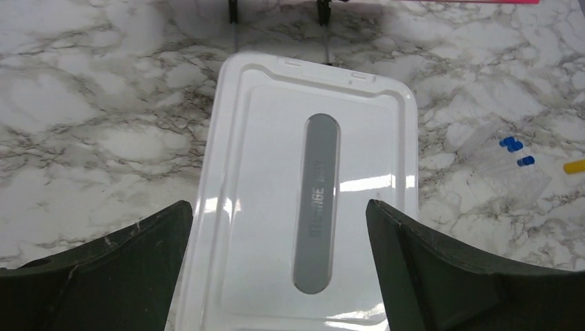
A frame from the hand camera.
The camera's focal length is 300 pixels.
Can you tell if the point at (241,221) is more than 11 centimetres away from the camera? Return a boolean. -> True
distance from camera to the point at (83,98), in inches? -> About 16.1 inches
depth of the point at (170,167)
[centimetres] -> About 41.0 centimetres
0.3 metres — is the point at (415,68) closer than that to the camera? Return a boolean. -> False
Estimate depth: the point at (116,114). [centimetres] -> About 41.3 centimetres
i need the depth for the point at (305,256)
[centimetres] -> About 26.4 centimetres
